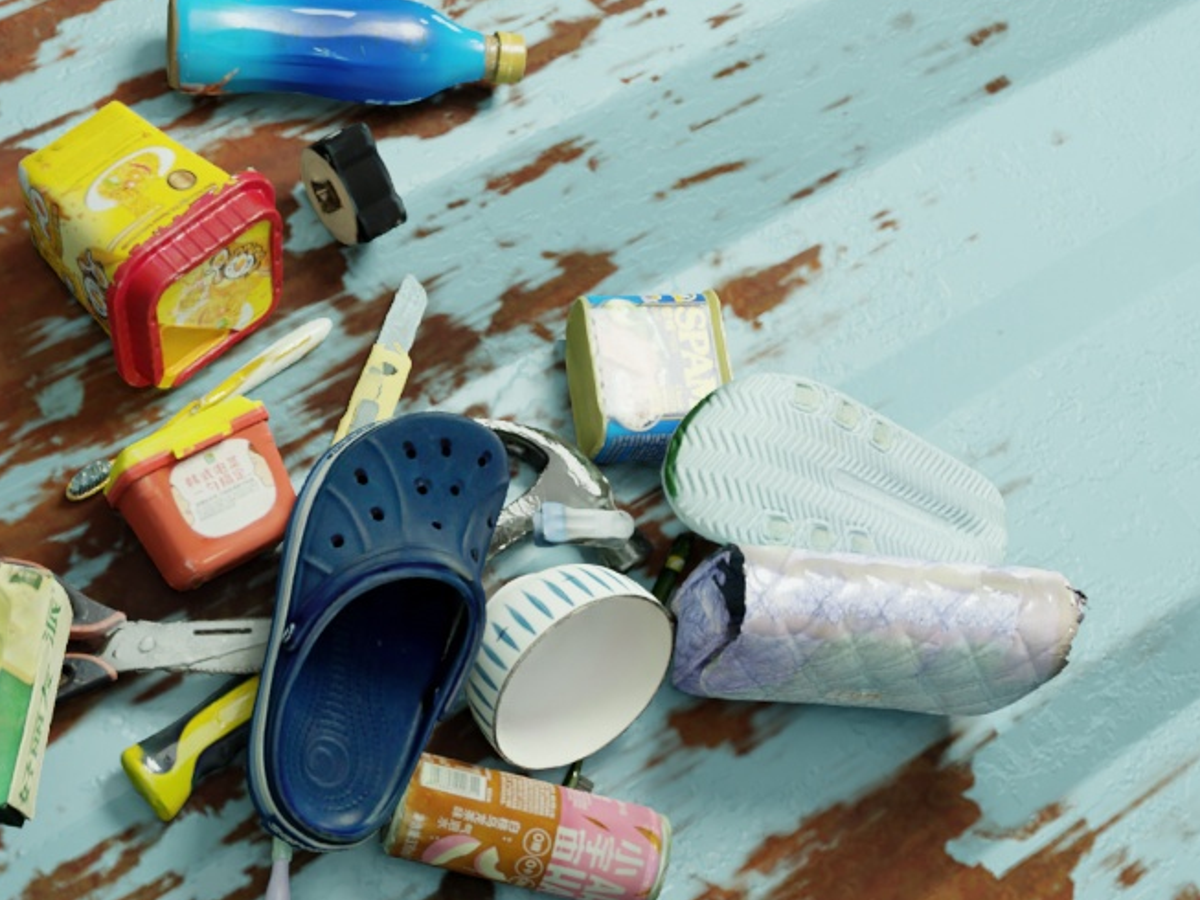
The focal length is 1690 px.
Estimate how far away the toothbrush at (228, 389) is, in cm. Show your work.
Edge pixels: (65, 496), (331, 321)
Real size parallel to the image plane ≈ 18.2 cm
Apparent size = √((331 − 65)² + (496 − 321)²) = 318 px
Distance from the camera = focal length × real size ÷ apparent size = 1690 × 18.2 ÷ 318 = 96.7 cm
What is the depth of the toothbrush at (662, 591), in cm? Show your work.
Edge pixels: (689, 532), (575, 789)
Real size parallel to the image plane ≈ 16.1 cm
Apparent size = √((689 − 575)² + (789 − 532)²) = 281 px
Distance from the camera = focal length × real size ÷ apparent size = 1690 × 16.1 ÷ 281 = 96.8 cm
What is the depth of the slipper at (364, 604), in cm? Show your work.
Edge pixels: (419, 411), (339, 848)
Real size parallel to the image plane ≈ 22.7 cm
Apparent size = √((419 − 339)² + (848 − 411)²) = 444 px
Distance from the camera = focal length × real size ÷ apparent size = 1690 × 22.7 ÷ 444 = 86.4 cm
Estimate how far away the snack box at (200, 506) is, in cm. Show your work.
Edge pixels: (108, 502), (268, 414)
Real size parallel to the image plane ≈ 9.9 cm
Apparent size = √((268 − 108)² + (502 − 414)²) = 183 px
Distance from the camera = focal length × real size ÷ apparent size = 1690 × 9.9 ÷ 183 = 91.4 cm
